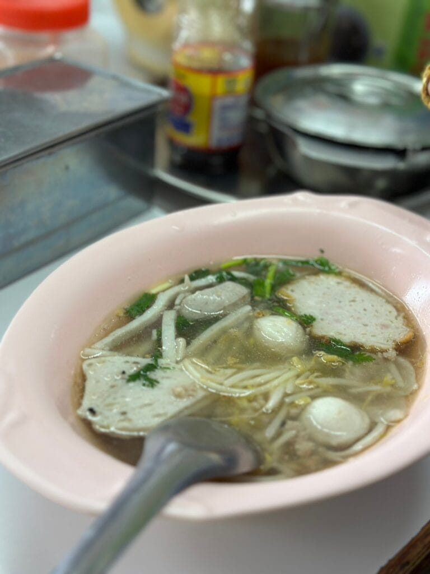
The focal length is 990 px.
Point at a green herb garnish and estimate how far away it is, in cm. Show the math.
Pixel: (344, 351)
Opposite edges: (317, 342), (373, 361)
Apparent size = √((373 - 317)² + (361 - 342)²) = 59 px
Real size ≈ 2.8 cm
Depth = focal length · real size / apparent size = 990 · 2.8 / 59 = 47.0 cm
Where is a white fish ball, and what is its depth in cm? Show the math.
Pixel: (335, 422)
Opposite edges: (302, 415), (368, 429)
Apparent size = √((368 - 302)² + (429 - 415)²) = 67 px
Real size ≈ 3.0 cm
Depth = focal length · real size / apparent size = 990 · 3.0 / 67 = 44.3 cm
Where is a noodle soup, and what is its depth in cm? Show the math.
Pixel: (257, 362)
Opposite edges: (79, 368), (421, 357)
Apparent size = √((421 - 79)² + (368 - 357)²) = 342 px
Real size ≈ 15.8 cm
Depth = focal length · real size / apparent size = 990 · 15.8 / 342 = 45.7 cm
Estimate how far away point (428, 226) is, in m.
0.510
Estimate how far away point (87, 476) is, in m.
0.362
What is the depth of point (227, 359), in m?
0.462
